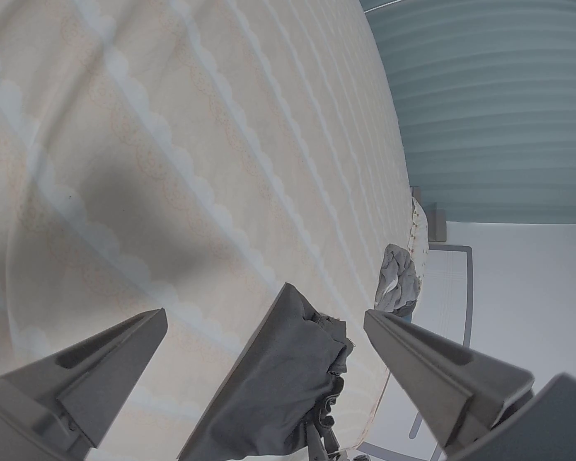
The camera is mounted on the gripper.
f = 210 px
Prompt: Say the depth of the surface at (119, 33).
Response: 0.081 metres.

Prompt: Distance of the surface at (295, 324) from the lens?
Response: 0.245 metres.

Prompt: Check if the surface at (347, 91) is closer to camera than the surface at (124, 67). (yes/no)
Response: No.

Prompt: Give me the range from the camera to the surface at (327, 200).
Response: 0.326 metres.

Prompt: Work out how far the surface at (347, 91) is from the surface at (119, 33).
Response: 0.427 metres.

